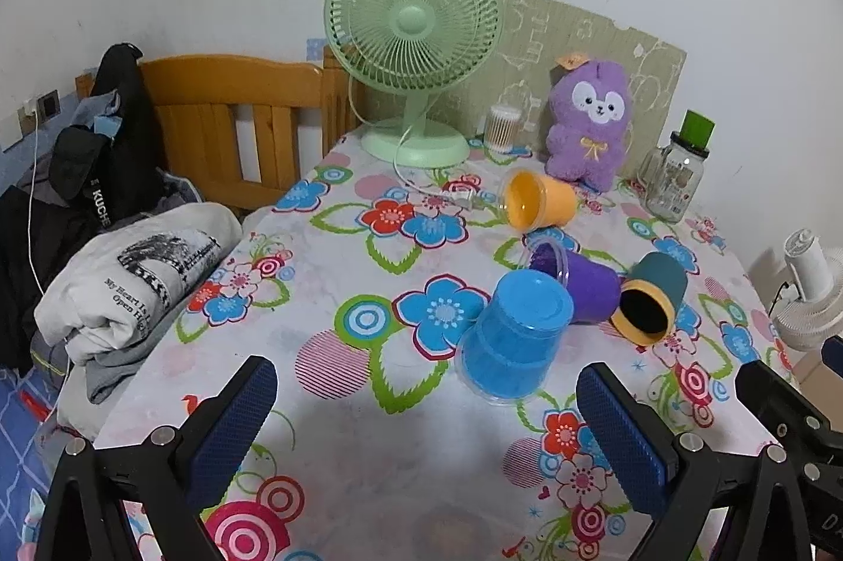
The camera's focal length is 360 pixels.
1. Suppose the image is mirrored across its horizontal midline. Is the purple cup located at (x=592, y=285) then right or left of centre?
Right.
2. If this image loads line by line from the bottom up, which of the orange cup located at (x=536, y=200) or the blue cup located at (x=507, y=350) appears on screen first?
The blue cup.
3. To make the blue cup located at (x=507, y=350) as far from the camera as the orange cup located at (x=536, y=200), which way would the blue cup located at (x=507, y=350) need to move, away from the camera or toward the camera?
Away from the camera.
4. Moving straight from the camera at a steady speed, which of the orange cup located at (x=536, y=200) or the blue cup located at (x=507, y=350) would be reached sooner?
The blue cup.
